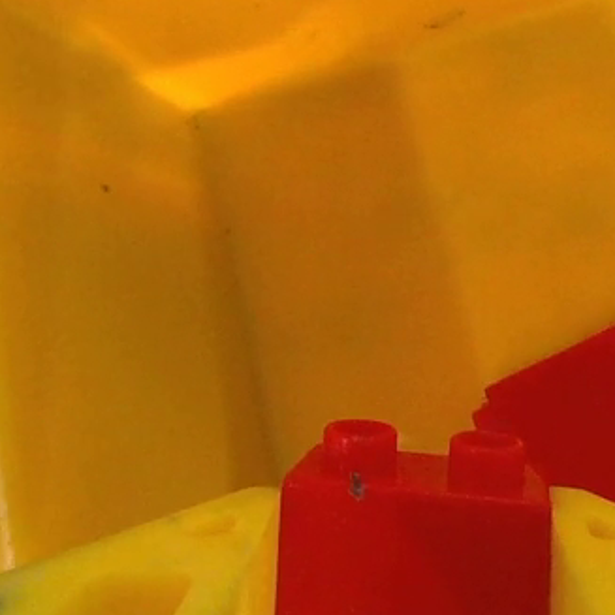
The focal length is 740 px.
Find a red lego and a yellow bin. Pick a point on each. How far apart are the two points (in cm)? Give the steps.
Red lego: at (412, 557), depth ≈ 8.0 cm
Yellow bin: at (320, 102), depth ≈ 17.2 cm
Gap in the image plane ≈ 7.0 cm
Depth gap = 17.2 − 8.0 = 9.2 cm
Straight-line distance = √(gap in the image plane² + depth gap²) = √(7.0² + 9.2²) = 11.6 cm
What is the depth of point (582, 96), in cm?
16.1
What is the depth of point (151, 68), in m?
0.148
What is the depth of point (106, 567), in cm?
7.0
